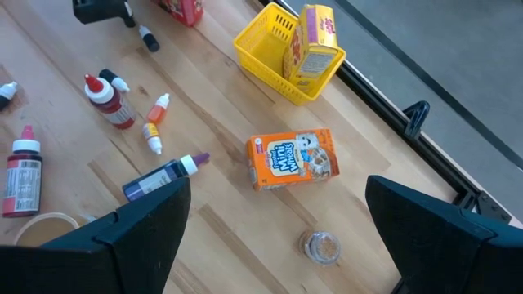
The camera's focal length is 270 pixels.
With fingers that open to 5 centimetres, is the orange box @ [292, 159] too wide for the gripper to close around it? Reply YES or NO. YES
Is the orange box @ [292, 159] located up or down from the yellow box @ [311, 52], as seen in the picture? down
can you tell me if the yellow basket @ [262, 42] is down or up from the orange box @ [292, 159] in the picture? up
